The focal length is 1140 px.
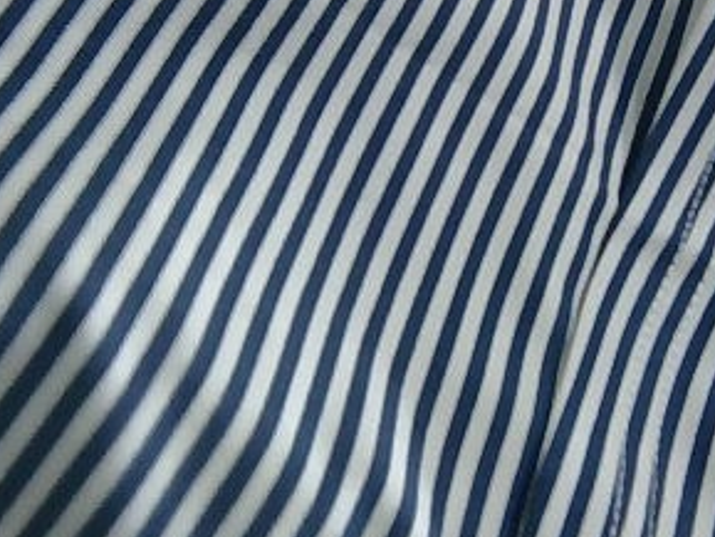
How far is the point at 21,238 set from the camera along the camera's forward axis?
16.9 cm

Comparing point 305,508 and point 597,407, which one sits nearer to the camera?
point 305,508

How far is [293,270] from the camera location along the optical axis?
0.189 meters

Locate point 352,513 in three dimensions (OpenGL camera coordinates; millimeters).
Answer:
(-1, -37, -177)

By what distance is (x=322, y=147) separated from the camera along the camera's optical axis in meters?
0.201

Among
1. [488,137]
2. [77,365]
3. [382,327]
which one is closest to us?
[77,365]

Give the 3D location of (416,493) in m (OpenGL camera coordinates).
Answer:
(0.009, -0.035, -0.183)

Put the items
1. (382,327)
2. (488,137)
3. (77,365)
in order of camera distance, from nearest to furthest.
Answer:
(77,365) → (382,327) → (488,137)

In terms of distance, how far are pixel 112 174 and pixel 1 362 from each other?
33 millimetres

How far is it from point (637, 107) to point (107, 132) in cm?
11.0

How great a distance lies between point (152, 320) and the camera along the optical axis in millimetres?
173

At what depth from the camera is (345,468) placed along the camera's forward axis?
0.587ft

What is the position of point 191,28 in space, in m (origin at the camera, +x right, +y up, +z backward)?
(-0.029, 0.042, -0.196)

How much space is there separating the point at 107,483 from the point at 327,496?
0.107 feet

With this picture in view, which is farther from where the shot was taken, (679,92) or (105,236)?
(679,92)

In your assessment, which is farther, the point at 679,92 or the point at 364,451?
the point at 679,92

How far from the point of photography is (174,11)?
0.641ft

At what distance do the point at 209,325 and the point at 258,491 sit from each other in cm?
2.6

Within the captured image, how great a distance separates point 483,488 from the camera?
19.1 cm

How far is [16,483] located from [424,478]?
0.204 feet

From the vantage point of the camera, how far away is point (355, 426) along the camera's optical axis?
18.3 cm

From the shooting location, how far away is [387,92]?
21.0cm
